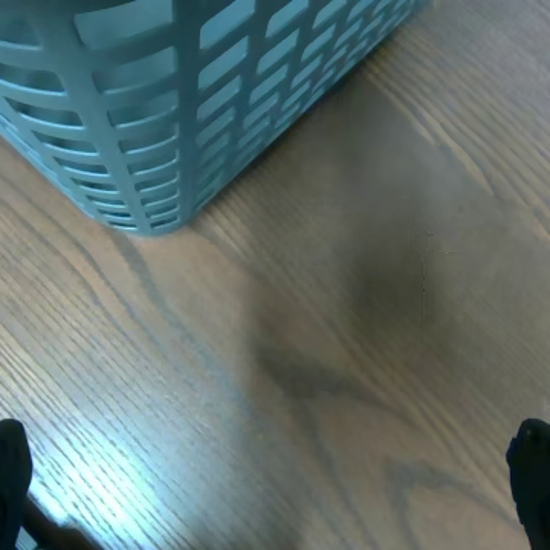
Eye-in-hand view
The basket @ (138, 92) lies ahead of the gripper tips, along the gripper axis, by 10.0 centimetres.
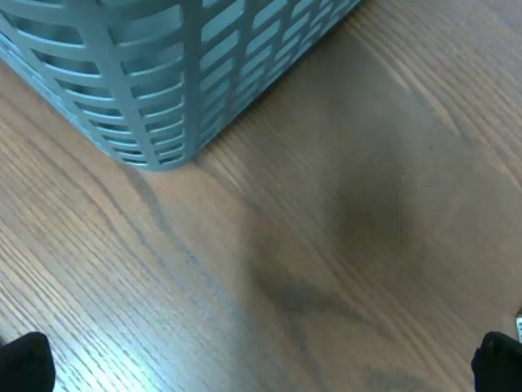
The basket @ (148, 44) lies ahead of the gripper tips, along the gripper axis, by 10.0 centimetres.
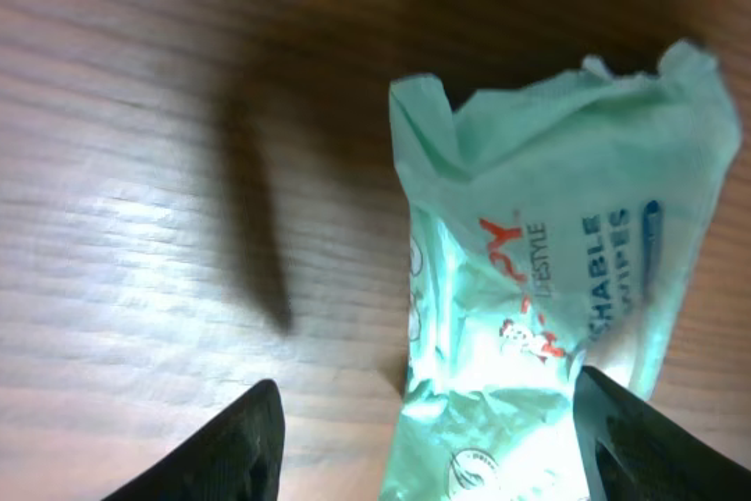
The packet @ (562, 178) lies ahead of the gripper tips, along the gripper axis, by 2.0 centimetres.
